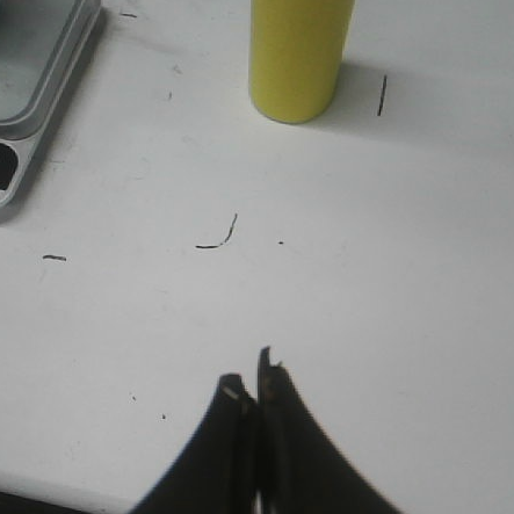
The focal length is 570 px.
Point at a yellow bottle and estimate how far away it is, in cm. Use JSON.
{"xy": [298, 30], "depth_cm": 32.5}
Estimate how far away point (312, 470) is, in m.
0.077
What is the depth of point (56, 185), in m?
0.394
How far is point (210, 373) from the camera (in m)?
0.343
